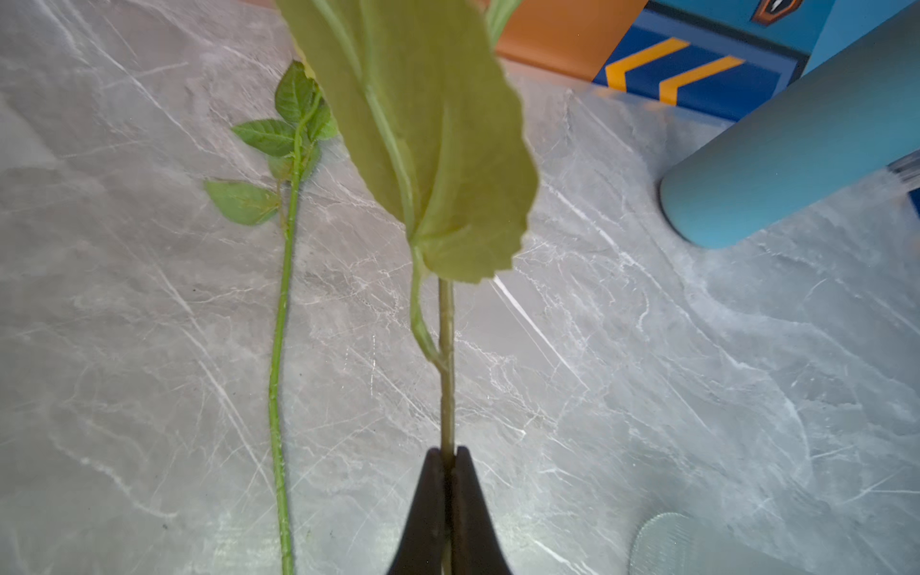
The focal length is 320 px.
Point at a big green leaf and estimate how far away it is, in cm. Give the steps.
Position in the image: (247, 204)
Opposite edges: (236, 222), (244, 182)
Span in the image = sqrt((244 - 236)^2 + (222 - 182)^2) = 41 px
Real span: about 3.1 cm
Distance from the camera = focal length * real span / span in the image = 320 * 3.1 / 41 = 24.2 cm
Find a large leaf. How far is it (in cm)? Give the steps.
Position in the image: (266, 134)
Opposite edges: (234, 132), (293, 140)
Span in the image = sqrt((293 - 234)^2 + (140 - 132)^2) = 60 px
Real span: about 4.9 cm
Distance from the camera = focal length * real span / span in the image = 320 * 4.9 / 60 = 26.1 cm
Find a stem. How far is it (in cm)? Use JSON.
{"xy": [298, 138], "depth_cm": 27.4}
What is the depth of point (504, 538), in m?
0.228
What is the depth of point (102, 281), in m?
0.217
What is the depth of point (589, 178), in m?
0.350
